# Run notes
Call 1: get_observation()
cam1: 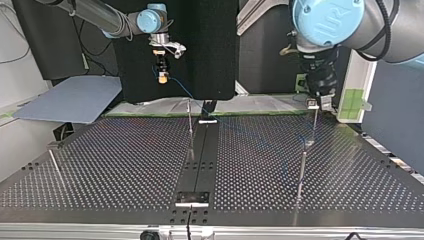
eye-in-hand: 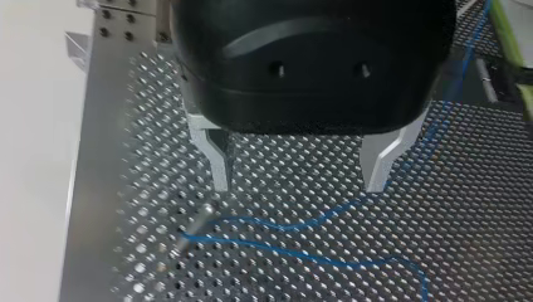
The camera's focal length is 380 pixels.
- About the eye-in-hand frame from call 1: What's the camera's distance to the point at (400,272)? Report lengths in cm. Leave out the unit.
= 51.1
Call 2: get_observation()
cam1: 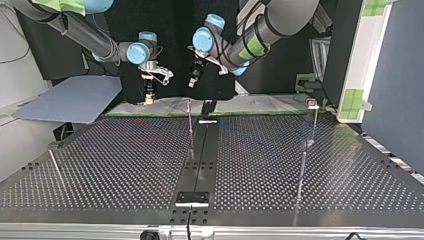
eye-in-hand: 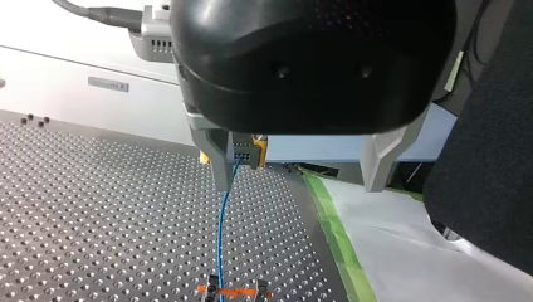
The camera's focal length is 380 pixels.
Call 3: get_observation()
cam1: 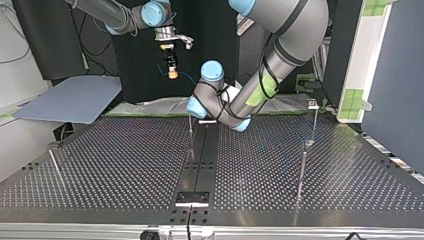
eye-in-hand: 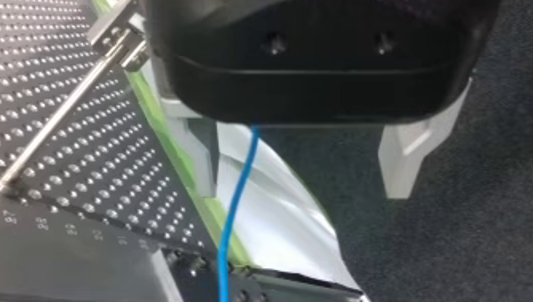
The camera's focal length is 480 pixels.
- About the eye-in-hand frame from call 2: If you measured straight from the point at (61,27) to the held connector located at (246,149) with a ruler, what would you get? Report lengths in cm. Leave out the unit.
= 107.1
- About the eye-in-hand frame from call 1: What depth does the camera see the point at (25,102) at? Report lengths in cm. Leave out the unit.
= 43.3
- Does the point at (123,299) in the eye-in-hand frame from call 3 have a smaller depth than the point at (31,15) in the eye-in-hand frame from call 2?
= yep
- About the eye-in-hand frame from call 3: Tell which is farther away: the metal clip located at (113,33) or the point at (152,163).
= point at (152,163)
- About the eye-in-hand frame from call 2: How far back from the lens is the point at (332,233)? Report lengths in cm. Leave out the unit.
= 63.0
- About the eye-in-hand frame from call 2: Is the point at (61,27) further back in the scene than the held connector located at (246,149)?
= yep
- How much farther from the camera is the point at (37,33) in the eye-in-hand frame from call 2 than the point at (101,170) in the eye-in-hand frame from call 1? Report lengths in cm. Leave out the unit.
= 72.3
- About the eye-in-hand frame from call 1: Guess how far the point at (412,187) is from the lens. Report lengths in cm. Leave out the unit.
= 57.6
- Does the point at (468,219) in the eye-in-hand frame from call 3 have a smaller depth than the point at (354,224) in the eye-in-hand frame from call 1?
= nope
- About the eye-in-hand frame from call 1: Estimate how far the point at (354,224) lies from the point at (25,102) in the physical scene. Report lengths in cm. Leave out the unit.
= 42.8
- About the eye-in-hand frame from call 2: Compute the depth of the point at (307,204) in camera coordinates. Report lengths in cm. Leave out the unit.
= 70.8
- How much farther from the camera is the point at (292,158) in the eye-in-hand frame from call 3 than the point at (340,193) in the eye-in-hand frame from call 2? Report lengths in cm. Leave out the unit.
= 14.0
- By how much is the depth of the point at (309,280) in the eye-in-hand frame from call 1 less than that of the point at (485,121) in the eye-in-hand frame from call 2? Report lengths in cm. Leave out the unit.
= 31.1
